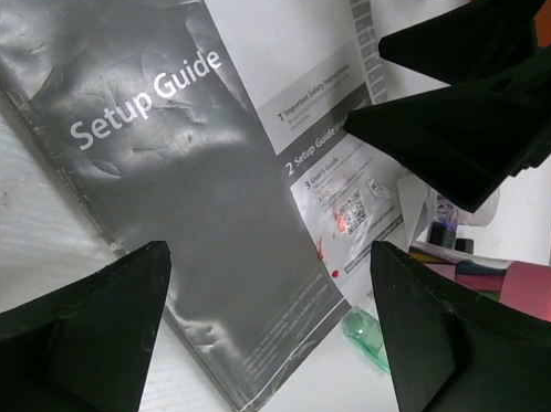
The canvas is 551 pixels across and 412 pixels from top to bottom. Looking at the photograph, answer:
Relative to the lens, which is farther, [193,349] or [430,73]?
[430,73]

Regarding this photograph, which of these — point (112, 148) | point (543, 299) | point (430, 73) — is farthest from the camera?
point (430, 73)

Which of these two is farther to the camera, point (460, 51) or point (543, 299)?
point (460, 51)

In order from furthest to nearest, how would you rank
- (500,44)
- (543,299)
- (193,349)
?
(500,44) > (543,299) > (193,349)

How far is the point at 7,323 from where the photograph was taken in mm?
81

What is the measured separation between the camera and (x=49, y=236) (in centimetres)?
15.3

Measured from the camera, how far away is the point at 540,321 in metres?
0.076

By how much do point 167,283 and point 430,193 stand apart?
0.605 feet

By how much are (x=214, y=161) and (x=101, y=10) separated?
72 millimetres

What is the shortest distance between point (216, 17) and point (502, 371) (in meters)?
0.171

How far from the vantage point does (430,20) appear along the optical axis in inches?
10.46

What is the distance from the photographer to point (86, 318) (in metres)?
0.091

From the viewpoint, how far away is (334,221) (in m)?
0.248

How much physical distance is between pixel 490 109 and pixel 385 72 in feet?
0.417

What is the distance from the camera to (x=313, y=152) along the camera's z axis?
231 mm

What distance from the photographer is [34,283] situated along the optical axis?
0.492 feet

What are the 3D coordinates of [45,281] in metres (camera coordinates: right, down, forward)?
(-0.081, 0.026, 0.153)

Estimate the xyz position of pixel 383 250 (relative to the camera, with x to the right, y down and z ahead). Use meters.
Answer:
(0.033, 0.014, 0.133)

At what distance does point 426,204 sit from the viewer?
27.0 cm

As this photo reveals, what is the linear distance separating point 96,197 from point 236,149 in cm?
6.4

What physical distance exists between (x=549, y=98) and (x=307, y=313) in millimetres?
156

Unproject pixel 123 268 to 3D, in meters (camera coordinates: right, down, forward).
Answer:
(-0.040, 0.017, 0.116)

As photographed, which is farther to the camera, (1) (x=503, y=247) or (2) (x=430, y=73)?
(1) (x=503, y=247)
